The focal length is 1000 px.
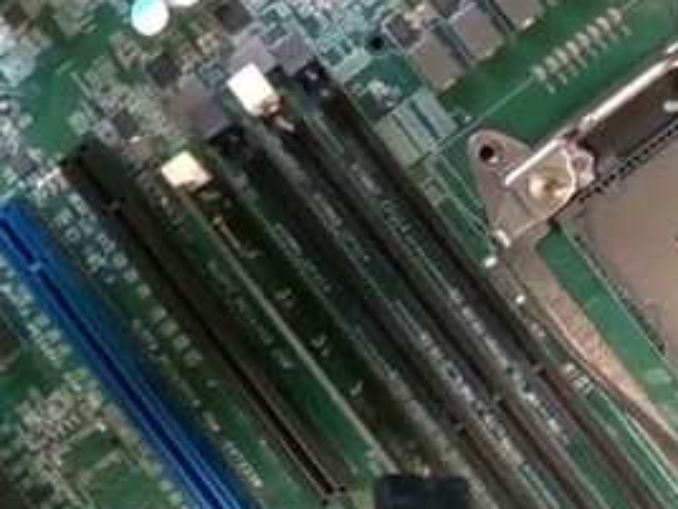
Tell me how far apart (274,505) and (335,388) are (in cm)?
2.9

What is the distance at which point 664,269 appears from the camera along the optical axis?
0.681 ft

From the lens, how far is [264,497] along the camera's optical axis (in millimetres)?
221

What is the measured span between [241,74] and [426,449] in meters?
0.086

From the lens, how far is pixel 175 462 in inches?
8.25

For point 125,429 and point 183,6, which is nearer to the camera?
point 183,6

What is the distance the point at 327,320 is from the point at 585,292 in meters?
0.054

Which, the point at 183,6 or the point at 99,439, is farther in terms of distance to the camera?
the point at 99,439

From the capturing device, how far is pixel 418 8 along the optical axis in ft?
0.673

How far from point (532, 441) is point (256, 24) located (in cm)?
10.4

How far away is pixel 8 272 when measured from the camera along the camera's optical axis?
0.218 m

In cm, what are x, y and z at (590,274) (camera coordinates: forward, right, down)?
(21.0, 5.2, 0.4)

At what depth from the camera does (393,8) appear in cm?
20.6

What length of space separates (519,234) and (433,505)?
91mm

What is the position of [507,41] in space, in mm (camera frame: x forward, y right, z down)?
(205, 35, -45)

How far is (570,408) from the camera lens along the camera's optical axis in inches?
8.25

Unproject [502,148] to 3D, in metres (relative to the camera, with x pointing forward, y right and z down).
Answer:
(0.207, 0.034, -0.022)

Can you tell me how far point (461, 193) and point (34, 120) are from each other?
0.093 metres

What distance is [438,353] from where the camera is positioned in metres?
0.212

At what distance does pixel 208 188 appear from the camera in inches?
8.03
